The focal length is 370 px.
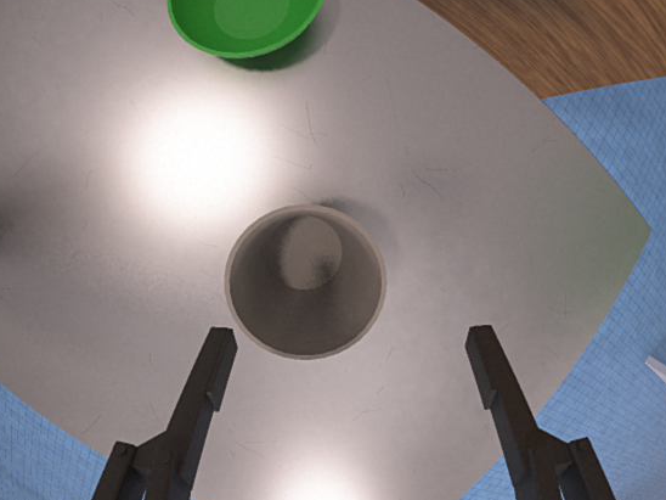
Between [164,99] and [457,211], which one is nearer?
[164,99]

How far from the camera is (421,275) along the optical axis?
0.296m

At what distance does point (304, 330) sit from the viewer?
0.234m

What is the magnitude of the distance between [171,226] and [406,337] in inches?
8.46

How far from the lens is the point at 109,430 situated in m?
0.307

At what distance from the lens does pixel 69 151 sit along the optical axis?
24.8cm

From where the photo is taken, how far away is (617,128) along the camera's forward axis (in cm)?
96.4

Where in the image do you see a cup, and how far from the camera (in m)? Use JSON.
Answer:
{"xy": [305, 281], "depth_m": 0.285}

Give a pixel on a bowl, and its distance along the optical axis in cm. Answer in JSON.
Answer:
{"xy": [243, 5], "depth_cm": 23.3}

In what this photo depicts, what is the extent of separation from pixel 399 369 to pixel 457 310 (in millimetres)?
74

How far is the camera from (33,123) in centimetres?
23.7

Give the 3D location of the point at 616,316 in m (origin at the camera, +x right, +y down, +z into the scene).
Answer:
(1.114, 0.262, 1.130)

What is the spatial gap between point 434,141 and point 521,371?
0.246 meters

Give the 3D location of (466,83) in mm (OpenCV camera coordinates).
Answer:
(106, -135, 264)

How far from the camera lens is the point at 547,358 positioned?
1.082ft

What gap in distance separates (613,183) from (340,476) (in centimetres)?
41.7

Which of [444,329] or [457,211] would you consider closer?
[457,211]

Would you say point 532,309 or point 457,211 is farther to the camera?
point 532,309

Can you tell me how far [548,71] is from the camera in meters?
0.605
